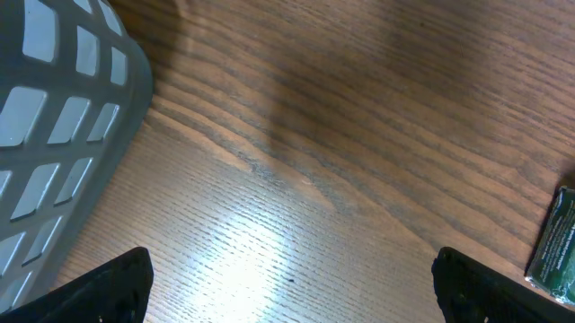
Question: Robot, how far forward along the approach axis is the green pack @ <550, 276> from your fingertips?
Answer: 54 millimeters

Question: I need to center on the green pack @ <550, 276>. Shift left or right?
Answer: right

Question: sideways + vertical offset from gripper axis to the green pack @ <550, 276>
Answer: right: 155 millimeters; down: 64 millimeters

